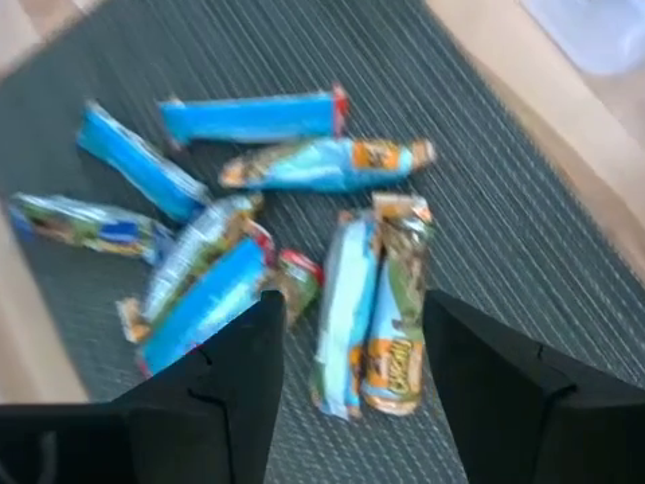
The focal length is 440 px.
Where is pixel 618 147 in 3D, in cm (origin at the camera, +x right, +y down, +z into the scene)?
(18.6, -5.9, 27.1)

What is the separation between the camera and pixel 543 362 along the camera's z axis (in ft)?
0.229

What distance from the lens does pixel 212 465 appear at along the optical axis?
2.07 inches

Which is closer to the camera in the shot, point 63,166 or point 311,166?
point 311,166

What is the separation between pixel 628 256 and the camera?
0.864 feet

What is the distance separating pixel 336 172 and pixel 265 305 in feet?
0.647

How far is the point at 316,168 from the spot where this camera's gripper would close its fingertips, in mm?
186

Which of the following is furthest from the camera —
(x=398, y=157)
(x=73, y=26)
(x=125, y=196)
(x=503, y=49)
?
(x=73, y=26)

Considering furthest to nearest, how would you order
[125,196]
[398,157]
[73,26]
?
1. [73,26]
2. [125,196]
3. [398,157]

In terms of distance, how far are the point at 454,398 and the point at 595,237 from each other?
9.09 inches

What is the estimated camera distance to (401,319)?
26.5cm

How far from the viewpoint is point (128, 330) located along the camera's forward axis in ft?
0.948

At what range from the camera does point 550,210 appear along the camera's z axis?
10.79 inches

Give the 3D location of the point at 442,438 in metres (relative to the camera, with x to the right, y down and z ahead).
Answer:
(0.074, 0.122, 0.270)

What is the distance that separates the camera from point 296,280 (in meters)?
0.277

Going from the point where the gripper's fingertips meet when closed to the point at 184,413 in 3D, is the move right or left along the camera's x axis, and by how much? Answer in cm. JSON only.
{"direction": "left", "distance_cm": 2.7}

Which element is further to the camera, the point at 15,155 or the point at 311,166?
the point at 15,155

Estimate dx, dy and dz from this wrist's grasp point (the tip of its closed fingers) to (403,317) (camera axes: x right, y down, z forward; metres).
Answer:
(0.039, 0.028, 0.156)

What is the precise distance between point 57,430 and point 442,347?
0.076 metres

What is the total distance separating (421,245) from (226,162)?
152 millimetres

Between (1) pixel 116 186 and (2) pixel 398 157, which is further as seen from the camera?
(1) pixel 116 186

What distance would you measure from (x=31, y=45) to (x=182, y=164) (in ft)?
0.594

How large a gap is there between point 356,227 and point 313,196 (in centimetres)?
4.7

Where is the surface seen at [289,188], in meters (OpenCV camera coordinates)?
(-0.023, -0.037, 0.305)

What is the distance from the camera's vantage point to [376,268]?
27.3 cm

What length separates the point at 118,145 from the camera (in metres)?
0.313

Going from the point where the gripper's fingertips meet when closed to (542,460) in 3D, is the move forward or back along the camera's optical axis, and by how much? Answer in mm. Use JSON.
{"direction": "back", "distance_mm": 47}
